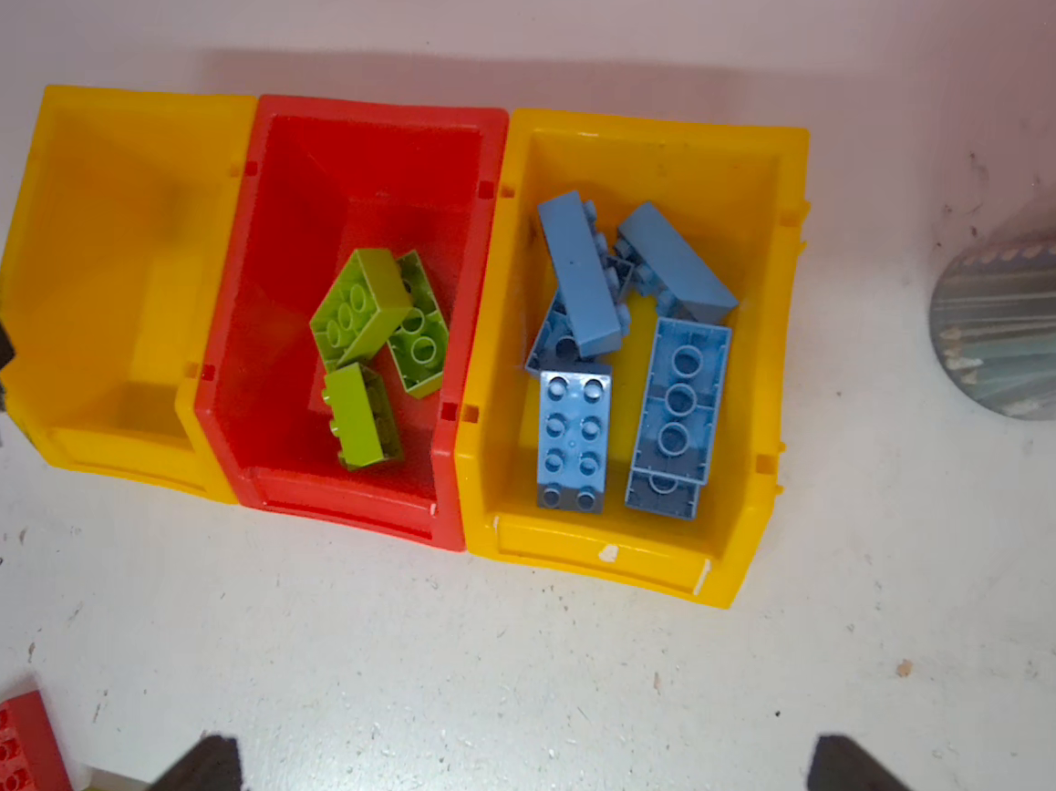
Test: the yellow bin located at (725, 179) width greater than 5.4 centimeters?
Yep.
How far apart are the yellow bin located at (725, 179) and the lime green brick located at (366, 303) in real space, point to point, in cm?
Roughly 17.1 centimeters.
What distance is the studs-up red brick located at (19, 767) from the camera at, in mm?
Roughly 332 millimeters.
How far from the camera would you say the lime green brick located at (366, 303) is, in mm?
Roughly 295 millimeters.
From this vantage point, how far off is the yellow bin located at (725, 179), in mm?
Roughly 260 millimeters.
